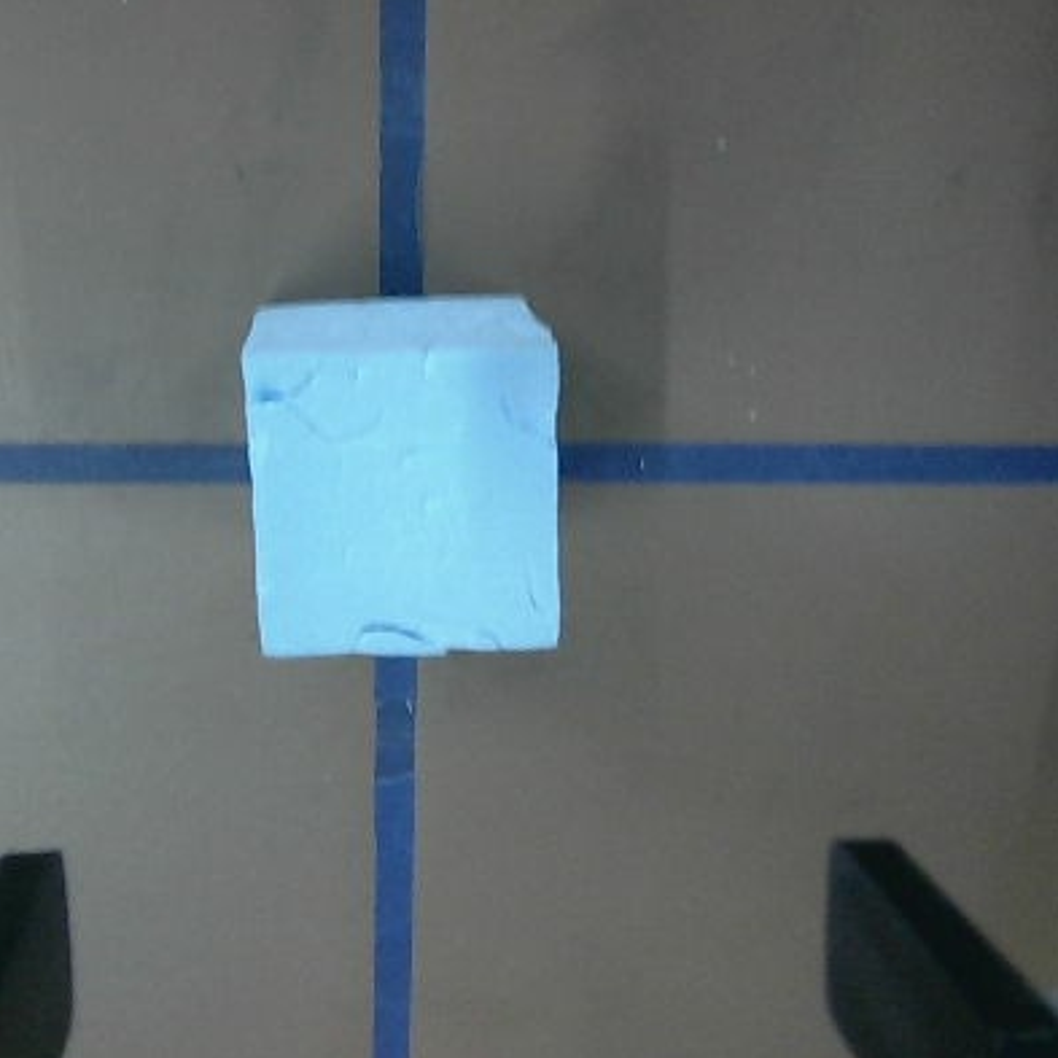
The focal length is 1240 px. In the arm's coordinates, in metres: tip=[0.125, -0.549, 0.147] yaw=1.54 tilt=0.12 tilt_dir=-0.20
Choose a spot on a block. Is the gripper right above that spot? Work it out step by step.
Block: pixel (399, 415)
Where the gripper would land: (418, 625)
Offset right in the image ~ -0.003 m
Offset up in the image ~ 0.043 m
Image right, in the arm's axes = (cos(yaw), sin(yaw)) = (cos(1.54), sin(1.54)) = (0.031, 1.000)
Image up, in the arm's axes = (-sin(yaw), cos(yaw)) = (-1.000, 0.031)
Move = offset right * image right + offset up * image up = -0.003 * (0.031, 1.000) + 0.043 * (-1.000, 0.031) = (-0.043, -0.002) m
New position = tip + move = (0.125, -0.549) + (-0.043, -0.002) = (0.082, -0.551) m
Length of the move = sqrt((-0.043)**2 + (-0.002)**2) = 0.043 m
Lined up (within 0.02 m)? 0.043 >= 0.02, so no
